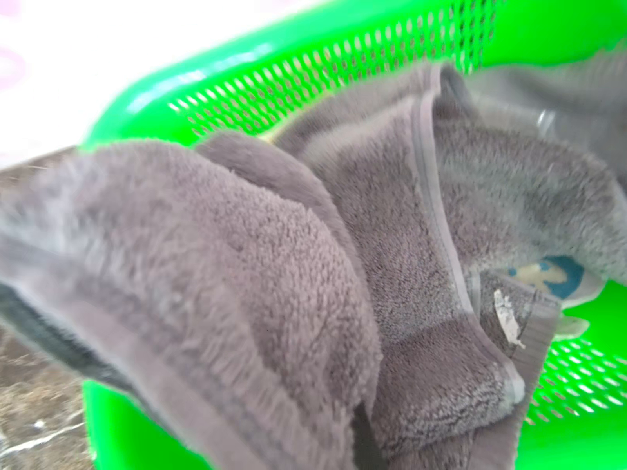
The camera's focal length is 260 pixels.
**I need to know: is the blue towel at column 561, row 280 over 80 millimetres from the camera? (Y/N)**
Y

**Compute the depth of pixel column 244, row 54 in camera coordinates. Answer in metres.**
About 0.177 metres

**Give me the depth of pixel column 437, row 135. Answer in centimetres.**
About 16.1 centimetres

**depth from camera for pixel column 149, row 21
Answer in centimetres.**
About 25.1 centimetres

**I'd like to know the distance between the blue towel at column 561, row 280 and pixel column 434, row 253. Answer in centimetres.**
About 12.4 centimetres

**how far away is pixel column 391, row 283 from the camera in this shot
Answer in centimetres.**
About 15.1 centimetres

